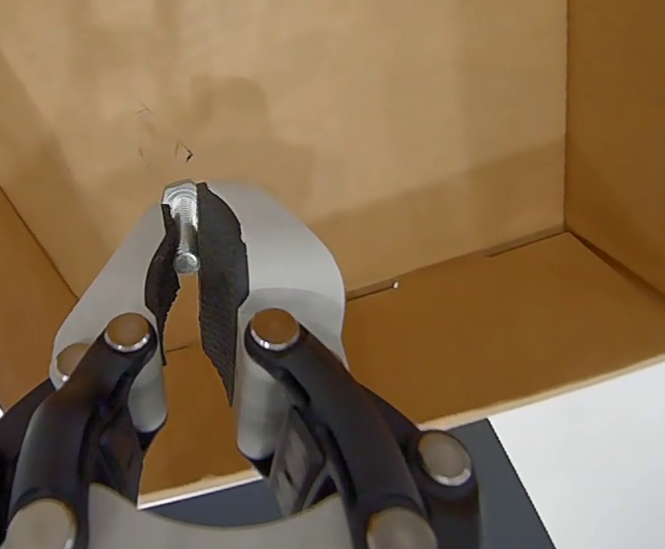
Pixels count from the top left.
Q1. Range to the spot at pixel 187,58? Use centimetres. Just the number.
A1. 14.0

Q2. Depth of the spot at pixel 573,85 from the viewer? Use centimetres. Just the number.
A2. 17.4

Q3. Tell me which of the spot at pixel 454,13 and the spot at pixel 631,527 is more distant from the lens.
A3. spot at pixel 631,527

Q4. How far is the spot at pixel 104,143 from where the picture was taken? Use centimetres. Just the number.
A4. 15.0

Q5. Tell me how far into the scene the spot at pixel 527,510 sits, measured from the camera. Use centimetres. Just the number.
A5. 81.0

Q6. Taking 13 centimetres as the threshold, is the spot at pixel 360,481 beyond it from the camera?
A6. no

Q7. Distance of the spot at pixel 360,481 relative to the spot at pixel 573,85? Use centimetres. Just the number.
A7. 16.0

